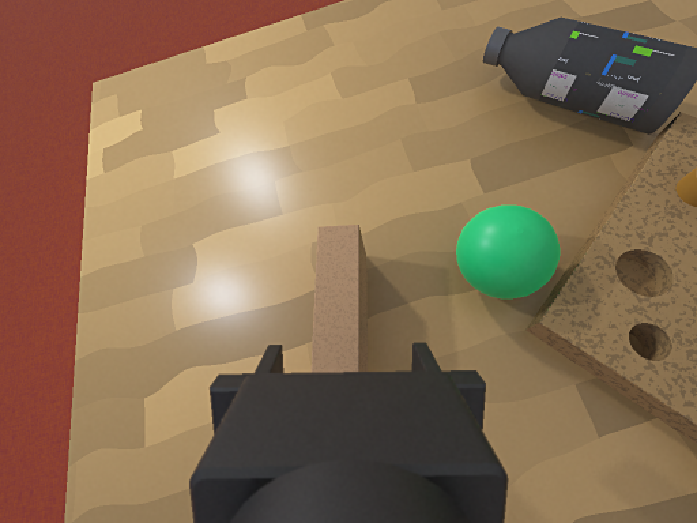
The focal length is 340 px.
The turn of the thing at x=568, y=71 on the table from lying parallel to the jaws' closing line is 34 degrees.
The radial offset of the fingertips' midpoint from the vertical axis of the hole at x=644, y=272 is 0.203 m.
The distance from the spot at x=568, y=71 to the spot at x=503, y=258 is 0.185 m.
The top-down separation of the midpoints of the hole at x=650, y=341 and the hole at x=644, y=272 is 0.047 m.
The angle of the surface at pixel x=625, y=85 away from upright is 33 degrees.
